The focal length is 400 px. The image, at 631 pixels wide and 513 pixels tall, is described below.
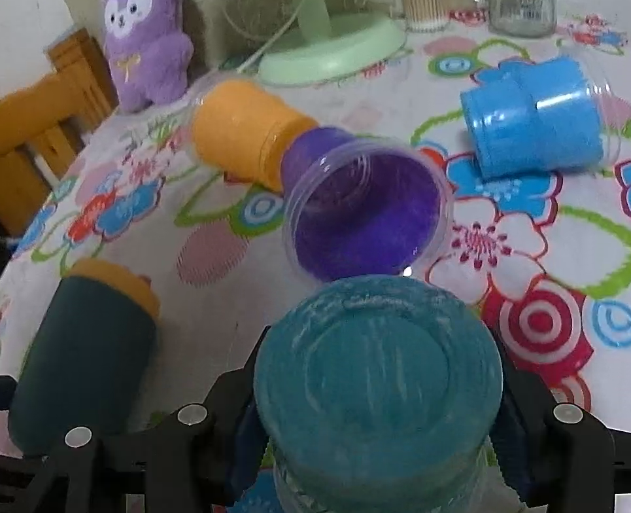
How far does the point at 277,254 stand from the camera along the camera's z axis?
0.23 meters

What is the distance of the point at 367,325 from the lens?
0.301ft

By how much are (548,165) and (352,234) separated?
117 mm

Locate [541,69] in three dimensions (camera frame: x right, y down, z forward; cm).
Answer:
(11.9, -10.2, 17.5)

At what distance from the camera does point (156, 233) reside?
28.9 cm

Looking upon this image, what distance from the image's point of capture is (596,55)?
0.938ft

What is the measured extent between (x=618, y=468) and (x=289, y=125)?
23.2cm

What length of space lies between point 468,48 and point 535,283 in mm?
293

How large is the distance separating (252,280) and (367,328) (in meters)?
0.14

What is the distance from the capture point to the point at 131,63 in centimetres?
43.9

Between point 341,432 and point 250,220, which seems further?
point 250,220

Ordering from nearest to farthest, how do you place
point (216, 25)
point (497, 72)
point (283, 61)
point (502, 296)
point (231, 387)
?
point (231, 387) → point (502, 296) → point (497, 72) → point (283, 61) → point (216, 25)

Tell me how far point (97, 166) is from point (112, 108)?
195 mm

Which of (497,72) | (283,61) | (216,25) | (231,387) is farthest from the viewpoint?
(216,25)

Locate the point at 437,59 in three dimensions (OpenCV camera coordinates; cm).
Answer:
(11.4, -19.3, 34.7)

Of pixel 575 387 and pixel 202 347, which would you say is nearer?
pixel 575 387

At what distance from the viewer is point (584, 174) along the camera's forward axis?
0.655 feet

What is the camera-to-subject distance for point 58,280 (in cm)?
29.7

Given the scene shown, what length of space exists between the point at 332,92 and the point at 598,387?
32.4cm

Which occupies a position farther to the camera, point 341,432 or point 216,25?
point 216,25

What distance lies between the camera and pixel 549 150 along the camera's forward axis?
0.598 ft

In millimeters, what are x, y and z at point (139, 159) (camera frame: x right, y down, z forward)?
(-188, -98, 387)

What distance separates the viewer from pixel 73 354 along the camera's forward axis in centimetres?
16.3
